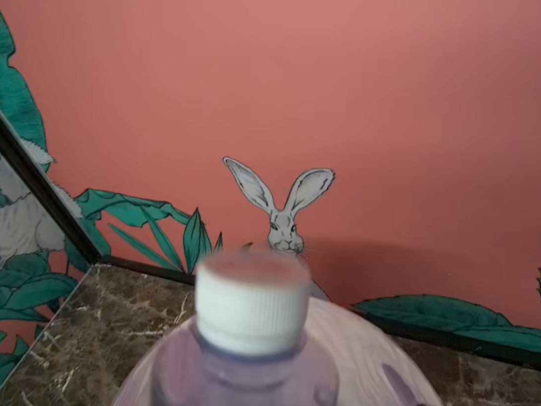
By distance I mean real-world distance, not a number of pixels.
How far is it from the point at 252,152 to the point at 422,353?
40.6cm

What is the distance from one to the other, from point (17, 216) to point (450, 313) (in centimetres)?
84.6

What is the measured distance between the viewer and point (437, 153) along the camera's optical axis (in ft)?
1.34

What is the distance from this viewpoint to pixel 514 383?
49.5cm

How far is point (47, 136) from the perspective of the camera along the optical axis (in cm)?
61.3

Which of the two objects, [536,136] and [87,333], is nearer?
[536,136]

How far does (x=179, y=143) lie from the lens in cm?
52.3

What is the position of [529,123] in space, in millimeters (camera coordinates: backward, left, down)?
(-359, -252, -71)

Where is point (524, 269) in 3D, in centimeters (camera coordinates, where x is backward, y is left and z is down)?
(-46.4, -33.4, 8.6)

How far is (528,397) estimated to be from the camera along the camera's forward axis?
0.48 m

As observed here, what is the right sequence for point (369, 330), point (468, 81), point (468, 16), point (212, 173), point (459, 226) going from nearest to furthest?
point (369, 330)
point (468, 16)
point (468, 81)
point (459, 226)
point (212, 173)

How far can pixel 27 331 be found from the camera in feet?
2.27

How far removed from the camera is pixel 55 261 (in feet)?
2.47

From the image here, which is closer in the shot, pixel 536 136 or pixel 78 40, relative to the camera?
pixel 536 136

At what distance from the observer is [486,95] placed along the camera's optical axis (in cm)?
35.6

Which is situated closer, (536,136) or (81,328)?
(536,136)

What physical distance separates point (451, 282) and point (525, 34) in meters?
0.32

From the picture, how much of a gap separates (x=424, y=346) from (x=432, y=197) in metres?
0.26

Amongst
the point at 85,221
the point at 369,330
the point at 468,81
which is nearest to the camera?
the point at 369,330

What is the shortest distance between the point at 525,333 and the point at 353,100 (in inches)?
17.25

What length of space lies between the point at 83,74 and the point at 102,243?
431 mm

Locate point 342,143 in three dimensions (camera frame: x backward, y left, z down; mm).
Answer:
(-438, -88, -67)

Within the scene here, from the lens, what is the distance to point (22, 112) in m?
0.59
